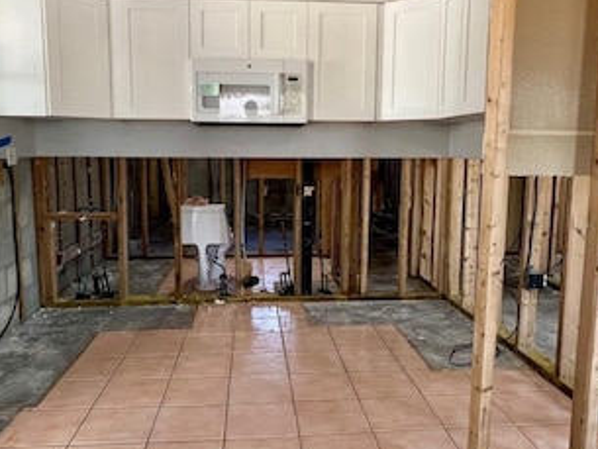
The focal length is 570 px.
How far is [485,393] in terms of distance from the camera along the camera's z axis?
6.71 ft

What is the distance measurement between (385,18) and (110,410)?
3.11 m

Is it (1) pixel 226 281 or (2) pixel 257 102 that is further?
(1) pixel 226 281

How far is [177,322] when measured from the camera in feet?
14.0

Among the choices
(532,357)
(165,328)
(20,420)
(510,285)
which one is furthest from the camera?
(510,285)

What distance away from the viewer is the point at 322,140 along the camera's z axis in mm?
4617

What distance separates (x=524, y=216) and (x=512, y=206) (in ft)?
10.7

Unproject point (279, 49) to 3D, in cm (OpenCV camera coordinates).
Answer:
(-14, -124, 403)

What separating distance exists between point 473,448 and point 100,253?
16.6ft

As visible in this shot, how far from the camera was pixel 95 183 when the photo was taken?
5.62m

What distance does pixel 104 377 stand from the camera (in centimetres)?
326

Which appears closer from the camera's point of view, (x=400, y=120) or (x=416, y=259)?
(x=400, y=120)

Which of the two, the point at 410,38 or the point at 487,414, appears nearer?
the point at 487,414

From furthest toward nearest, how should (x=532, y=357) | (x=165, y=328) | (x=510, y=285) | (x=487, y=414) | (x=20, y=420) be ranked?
(x=510, y=285) → (x=165, y=328) → (x=532, y=357) → (x=20, y=420) → (x=487, y=414)

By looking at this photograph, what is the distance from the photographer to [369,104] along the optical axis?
419cm

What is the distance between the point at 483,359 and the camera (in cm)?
203

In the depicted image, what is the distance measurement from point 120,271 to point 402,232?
2.42 metres

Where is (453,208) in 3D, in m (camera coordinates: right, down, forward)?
(1.28, -0.13, 4.69)

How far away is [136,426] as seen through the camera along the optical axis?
268 cm

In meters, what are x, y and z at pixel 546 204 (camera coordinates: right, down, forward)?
(1.62, -0.13, 3.70)

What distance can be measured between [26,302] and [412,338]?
294 centimetres

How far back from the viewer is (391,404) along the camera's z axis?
290 cm

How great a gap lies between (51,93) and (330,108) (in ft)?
6.30
